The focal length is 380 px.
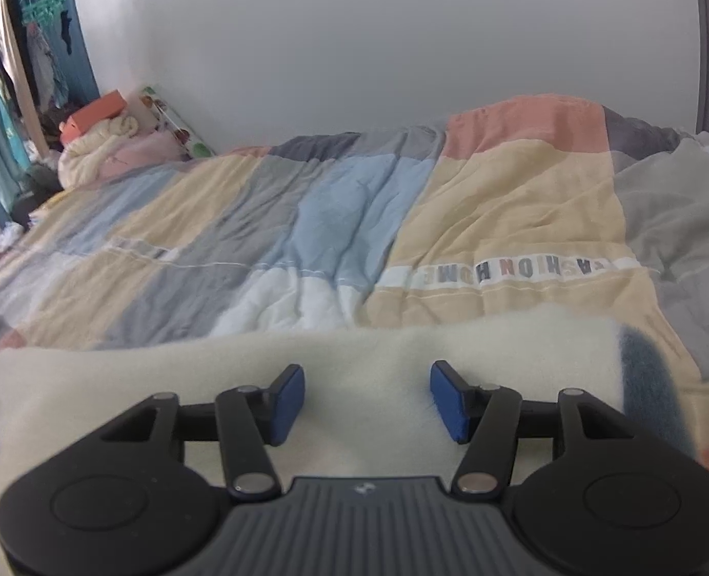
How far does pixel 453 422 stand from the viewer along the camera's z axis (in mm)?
97

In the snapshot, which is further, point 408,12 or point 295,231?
point 408,12

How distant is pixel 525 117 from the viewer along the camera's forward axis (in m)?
0.44

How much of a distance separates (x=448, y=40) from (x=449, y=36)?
1.8 cm

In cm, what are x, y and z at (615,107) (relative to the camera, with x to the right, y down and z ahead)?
(105.5, -73.1, 113.5)

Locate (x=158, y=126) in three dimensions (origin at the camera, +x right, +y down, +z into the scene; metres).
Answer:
(-1.044, -0.848, 1.682)

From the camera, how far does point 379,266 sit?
12.87 inches

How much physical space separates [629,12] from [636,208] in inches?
53.96

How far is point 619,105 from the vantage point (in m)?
1.12

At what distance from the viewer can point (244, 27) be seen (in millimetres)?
1346

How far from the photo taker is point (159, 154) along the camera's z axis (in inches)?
61.09

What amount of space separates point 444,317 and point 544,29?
4.680ft

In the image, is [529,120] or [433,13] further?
[433,13]

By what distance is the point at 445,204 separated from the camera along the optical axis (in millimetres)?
373

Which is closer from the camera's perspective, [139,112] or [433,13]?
[433,13]

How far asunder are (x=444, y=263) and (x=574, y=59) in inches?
54.62

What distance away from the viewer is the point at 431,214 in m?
0.37

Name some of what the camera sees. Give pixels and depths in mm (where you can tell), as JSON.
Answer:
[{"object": "garment", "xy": [206, 370]}, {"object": "quilt", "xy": [514, 196], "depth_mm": 353}]
